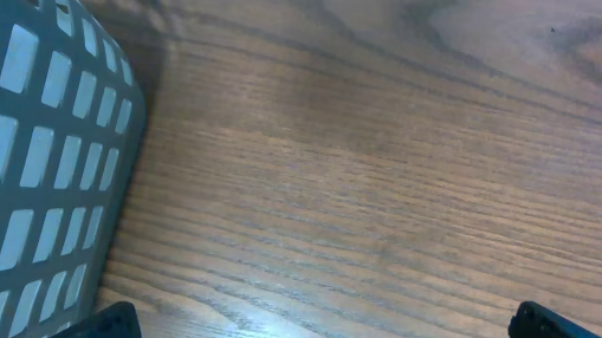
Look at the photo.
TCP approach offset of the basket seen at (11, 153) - 6.9 cm
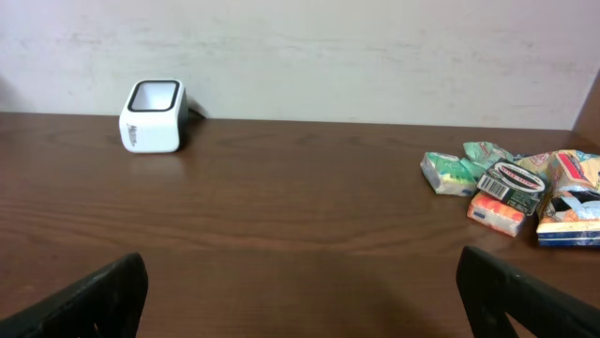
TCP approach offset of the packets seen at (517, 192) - 23.4 cm
